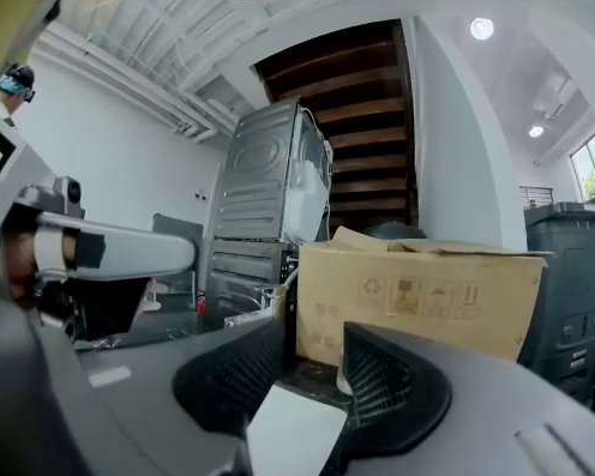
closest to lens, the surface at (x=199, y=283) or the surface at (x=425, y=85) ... the surface at (x=425, y=85)
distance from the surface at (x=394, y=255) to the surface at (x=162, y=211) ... 2444 millimetres
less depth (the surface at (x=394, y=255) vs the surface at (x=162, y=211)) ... the surface at (x=394, y=255)
